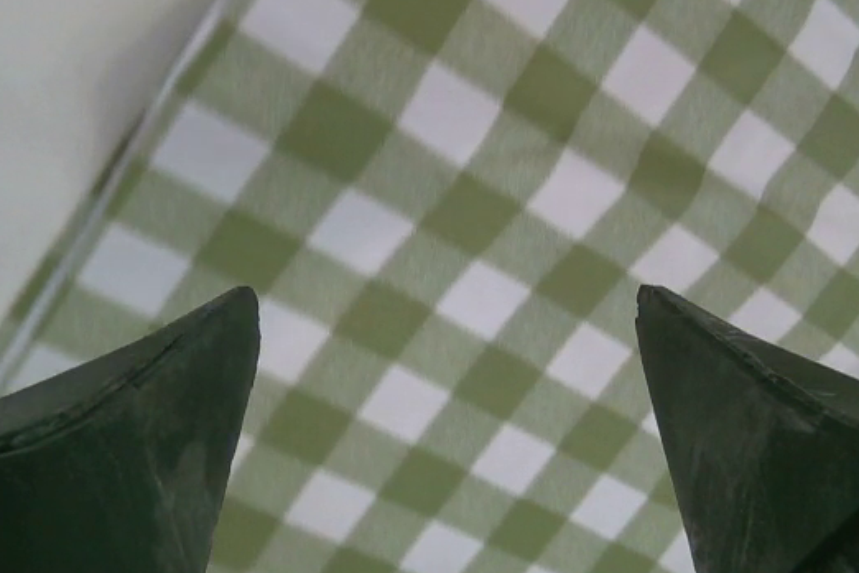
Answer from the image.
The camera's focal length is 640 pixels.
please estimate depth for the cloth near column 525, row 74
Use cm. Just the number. 20.5
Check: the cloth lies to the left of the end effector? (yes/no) No.
